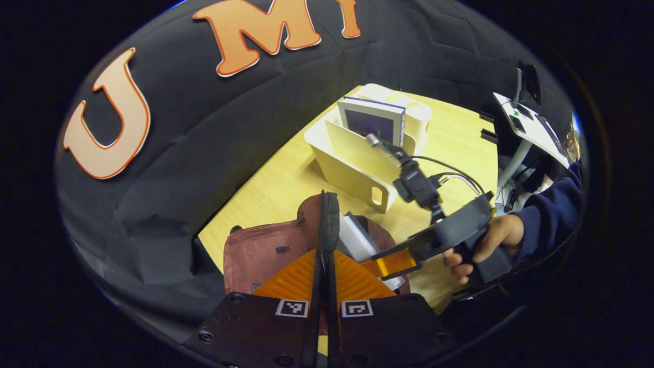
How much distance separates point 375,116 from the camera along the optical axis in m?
0.351

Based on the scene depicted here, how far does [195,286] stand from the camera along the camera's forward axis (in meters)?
0.355

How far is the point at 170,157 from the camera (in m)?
0.308

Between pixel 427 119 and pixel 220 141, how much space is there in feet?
1.999

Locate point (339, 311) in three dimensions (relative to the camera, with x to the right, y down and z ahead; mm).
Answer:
(7, 71, 64)

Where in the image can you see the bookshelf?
[354, 162]

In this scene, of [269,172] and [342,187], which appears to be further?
[269,172]

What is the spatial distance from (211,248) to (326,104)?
0.803 meters

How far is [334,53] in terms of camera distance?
50.9 centimetres

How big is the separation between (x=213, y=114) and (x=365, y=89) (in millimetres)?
486

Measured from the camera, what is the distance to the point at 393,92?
0.510 metres

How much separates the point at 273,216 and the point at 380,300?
19.41 inches

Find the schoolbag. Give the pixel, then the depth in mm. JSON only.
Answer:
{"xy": [254, 253], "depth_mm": 367}

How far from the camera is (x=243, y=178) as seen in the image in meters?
0.585

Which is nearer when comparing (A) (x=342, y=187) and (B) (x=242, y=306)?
(B) (x=242, y=306)

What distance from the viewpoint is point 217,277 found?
44.5 cm

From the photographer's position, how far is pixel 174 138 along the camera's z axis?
293mm

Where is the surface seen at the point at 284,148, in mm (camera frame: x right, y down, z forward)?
(-168, -159, 676)

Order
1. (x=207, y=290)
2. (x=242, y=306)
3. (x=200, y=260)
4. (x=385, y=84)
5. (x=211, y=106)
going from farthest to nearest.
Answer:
(x=385, y=84) → (x=200, y=260) → (x=207, y=290) → (x=211, y=106) → (x=242, y=306)
